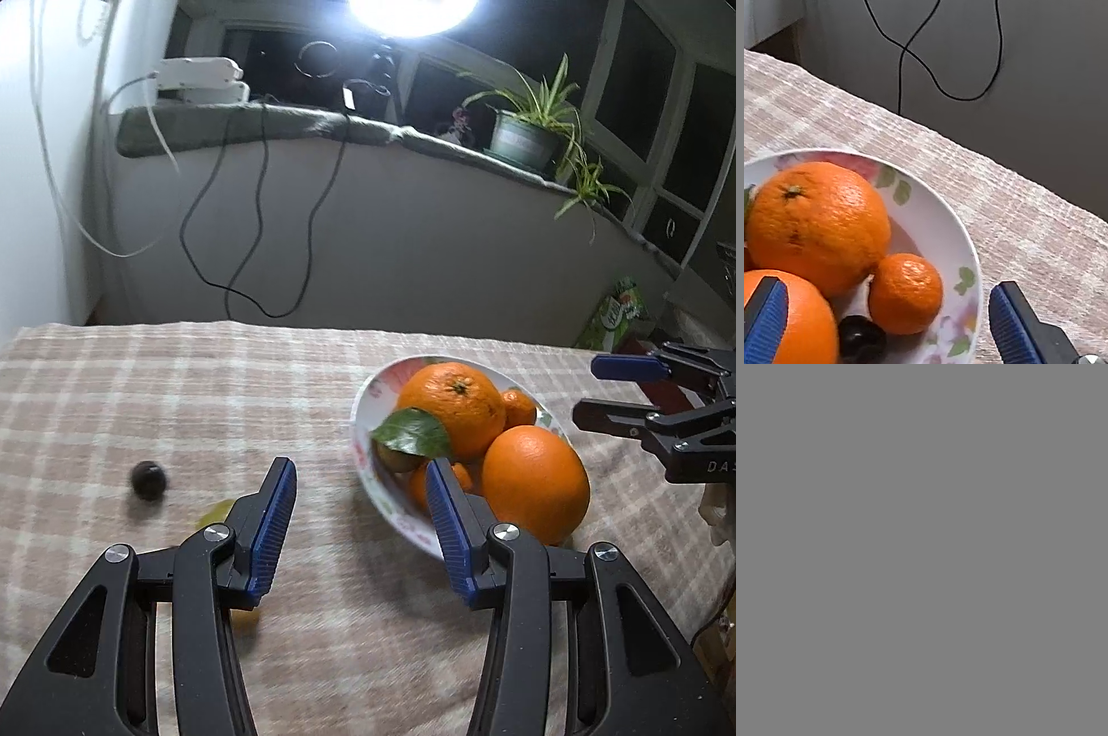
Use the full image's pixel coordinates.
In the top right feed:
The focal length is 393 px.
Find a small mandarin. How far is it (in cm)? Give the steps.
Position in the image: (905, 294)
Edges: (900, 335), (911, 253)
Apparent size = √((911 - 900)² + (335 - 253)²) = 83 px
Physical size ≈ 3.9 cm
Distance from the camera = focal length · physical size / apparent size = 393 · 3.9 / 83 = 18.5 cm
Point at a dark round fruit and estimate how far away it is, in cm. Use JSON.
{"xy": [861, 340], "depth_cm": 17.7}
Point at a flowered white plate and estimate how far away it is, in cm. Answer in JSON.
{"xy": [947, 224], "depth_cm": 21.3}
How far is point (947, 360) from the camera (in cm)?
16.6
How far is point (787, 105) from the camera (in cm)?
32.1
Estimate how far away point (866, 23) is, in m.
0.606
